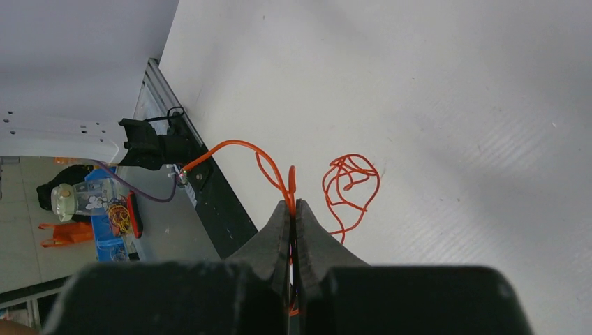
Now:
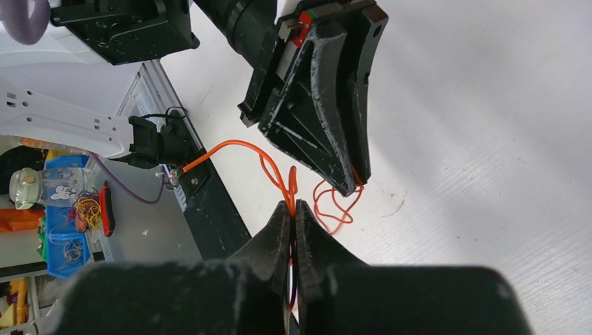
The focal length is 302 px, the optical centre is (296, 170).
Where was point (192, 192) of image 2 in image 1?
[199, 188]
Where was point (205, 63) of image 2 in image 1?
[195, 61]
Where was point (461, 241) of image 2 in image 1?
[444, 203]
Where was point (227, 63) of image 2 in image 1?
[213, 58]
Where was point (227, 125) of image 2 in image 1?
[220, 118]
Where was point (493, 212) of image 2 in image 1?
[473, 169]
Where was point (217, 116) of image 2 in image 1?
[211, 112]
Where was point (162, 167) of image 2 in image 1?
[172, 167]
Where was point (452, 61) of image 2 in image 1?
[415, 14]
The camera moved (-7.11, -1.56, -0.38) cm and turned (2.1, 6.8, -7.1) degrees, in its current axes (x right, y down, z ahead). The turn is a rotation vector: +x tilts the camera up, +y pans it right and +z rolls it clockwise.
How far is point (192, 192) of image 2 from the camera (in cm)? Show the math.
Match in image 1: (199, 188)
Lens distortion: small
Without the rotation = (199, 188) rotated by (-2.1, -6.8, 7.1) degrees = (155, 185)
Shift in x = 155 − 192 = -37 px
Pixels from centre = 155 − 296 = -141 px
Depth = (focal length × move right − pixels from centre × move ahead) / shift = (302 × (-7.11) − (-141) × (-0.38)) / (-37) = (-2147.22 − 53.58) / (-37) = -2200.8 / (-37) = 59.5 cm
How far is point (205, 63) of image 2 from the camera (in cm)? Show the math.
Match in image 1: (195, 61)
Lens distortion: small
Without the rotation = (195, 61) rotated by (-2.1, -6.8, 7.1) degrees = (169, 54)
Shift in x = 169 − 205 = -36 px
Pixels from centre = 169 − 296 = -127 px
Depth = (focal length × move right − pixels from centre × move ahead) / shift = (302 × (-7.11) − (-127) × (-0.38)) / (-36) = (-2147.22 − 48.26) / (-36) = -2195.48 / (-36) = 61.0 cm
